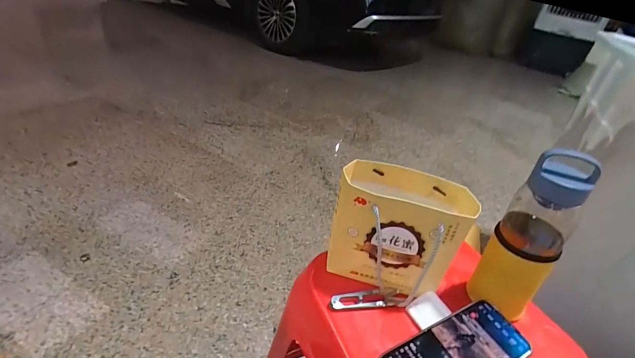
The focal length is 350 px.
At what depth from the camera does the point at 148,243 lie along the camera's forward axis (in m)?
1.085

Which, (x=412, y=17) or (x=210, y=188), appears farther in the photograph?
(x=412, y=17)

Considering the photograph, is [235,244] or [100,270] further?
[235,244]

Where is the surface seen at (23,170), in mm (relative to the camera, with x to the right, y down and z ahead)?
(-1034, -28, 1226)

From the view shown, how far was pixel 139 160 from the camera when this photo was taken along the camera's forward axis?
1.431 metres

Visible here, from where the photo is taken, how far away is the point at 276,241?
1190 mm

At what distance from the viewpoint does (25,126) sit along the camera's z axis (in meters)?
1.452

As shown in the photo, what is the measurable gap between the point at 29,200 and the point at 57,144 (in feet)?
1.071

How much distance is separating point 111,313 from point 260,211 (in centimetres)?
55.9

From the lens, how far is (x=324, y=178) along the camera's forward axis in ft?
5.034

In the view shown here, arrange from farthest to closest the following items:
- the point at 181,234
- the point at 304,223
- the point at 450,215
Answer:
the point at 304,223 → the point at 181,234 → the point at 450,215

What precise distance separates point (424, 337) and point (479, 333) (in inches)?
2.45

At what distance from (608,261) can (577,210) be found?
0.113 meters

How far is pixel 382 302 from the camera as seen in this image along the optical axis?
45.5cm

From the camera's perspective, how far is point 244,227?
3.998ft

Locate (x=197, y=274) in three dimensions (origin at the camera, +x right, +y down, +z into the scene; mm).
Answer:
(-355, 282, 1031)

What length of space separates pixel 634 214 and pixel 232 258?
0.980 metres

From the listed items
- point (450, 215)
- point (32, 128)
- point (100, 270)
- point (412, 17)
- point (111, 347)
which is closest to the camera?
point (450, 215)

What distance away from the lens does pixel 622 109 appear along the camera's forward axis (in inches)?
24.18

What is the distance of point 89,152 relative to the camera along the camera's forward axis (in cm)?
134.6

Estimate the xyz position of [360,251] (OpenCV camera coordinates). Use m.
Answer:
(0.056, 0.094, 0.452)

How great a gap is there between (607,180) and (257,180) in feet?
3.727

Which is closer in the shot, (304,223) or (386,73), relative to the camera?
(304,223)
